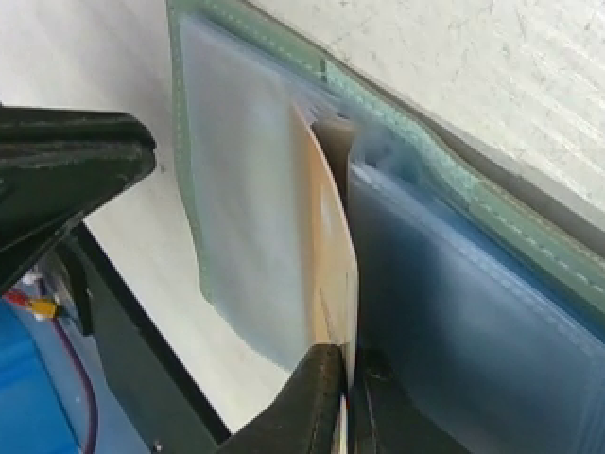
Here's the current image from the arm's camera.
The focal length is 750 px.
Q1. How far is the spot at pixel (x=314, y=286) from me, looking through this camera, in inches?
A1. ~6.4 inches.

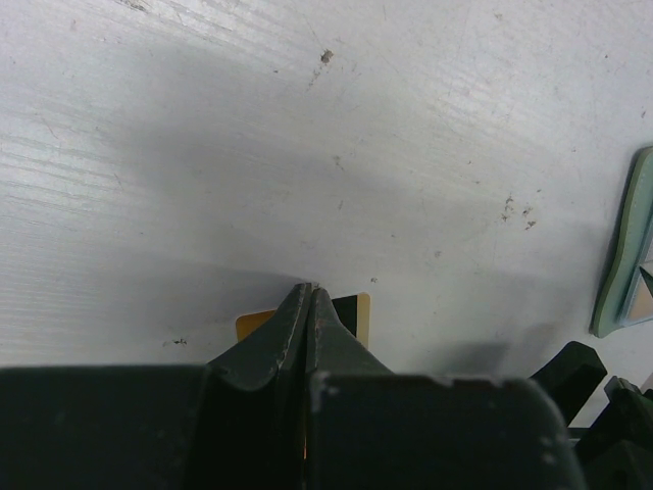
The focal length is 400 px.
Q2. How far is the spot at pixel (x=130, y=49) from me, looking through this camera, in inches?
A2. ~4.1 inches.

